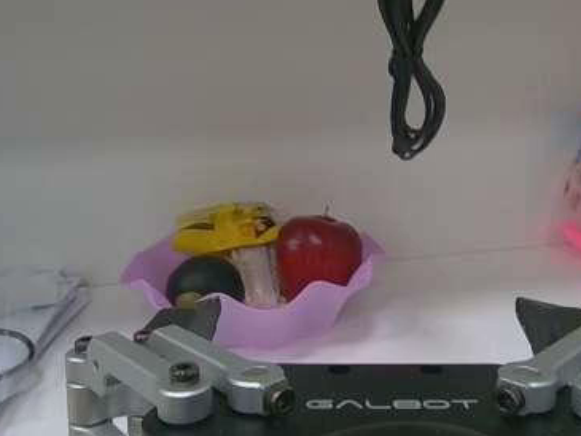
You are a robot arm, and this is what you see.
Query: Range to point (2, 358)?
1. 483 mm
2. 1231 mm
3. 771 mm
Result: 1
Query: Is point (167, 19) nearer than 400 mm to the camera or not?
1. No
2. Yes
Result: 1
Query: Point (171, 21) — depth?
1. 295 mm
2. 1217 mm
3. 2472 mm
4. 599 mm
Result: 4
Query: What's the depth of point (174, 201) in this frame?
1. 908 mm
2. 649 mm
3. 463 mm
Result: 2
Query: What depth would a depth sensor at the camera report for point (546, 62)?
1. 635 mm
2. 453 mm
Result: 1
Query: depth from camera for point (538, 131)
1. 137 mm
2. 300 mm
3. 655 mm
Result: 3
